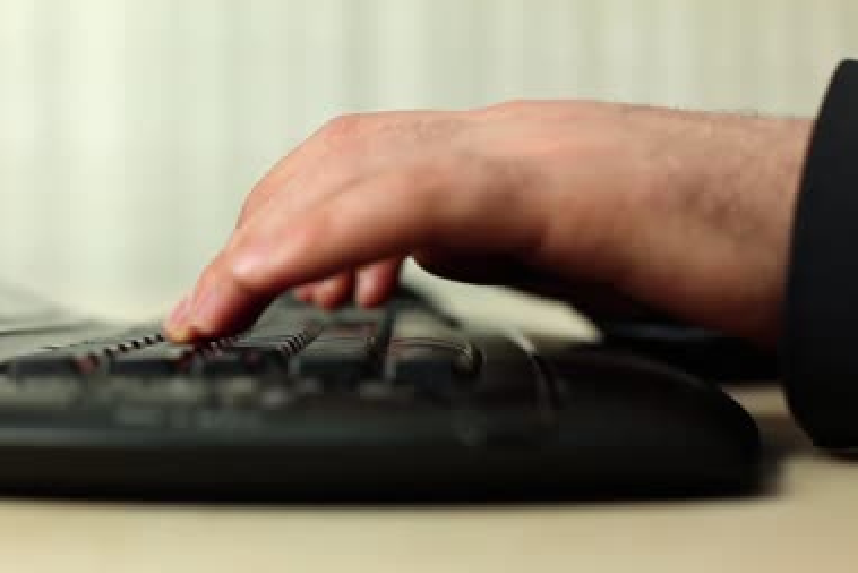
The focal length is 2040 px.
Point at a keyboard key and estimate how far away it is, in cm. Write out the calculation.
Location: (55, 365)
Endpoints: (7, 368), (103, 361)
Apparent size = sqrt((103 - 7)^2 + (368 - 361)^2) = 96 px
Real size: about 2.1 cm
Distance from the camera = focal length * real size / apparent size = 2040 * 2.1 / 96 = 44.6 cm
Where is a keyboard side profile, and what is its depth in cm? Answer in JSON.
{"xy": [277, 411], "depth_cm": 42.3}
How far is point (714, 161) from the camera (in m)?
0.511
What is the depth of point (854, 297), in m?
0.458
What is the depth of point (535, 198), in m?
0.496
